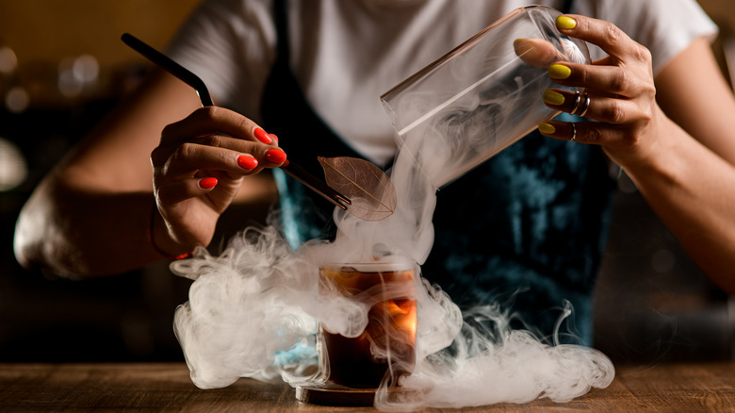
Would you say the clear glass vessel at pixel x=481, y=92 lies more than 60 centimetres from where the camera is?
Yes.

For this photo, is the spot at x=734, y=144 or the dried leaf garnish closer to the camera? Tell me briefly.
Should be the dried leaf garnish.

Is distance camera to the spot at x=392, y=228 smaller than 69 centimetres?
No.

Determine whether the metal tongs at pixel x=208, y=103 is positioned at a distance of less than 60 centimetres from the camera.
No.

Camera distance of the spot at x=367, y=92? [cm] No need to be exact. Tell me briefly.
I'd estimate 118 centimetres.

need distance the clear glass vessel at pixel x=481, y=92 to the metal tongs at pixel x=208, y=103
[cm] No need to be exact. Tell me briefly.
Roughly 24 centimetres in a straight line.

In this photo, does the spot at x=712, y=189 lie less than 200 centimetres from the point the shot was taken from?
Yes.

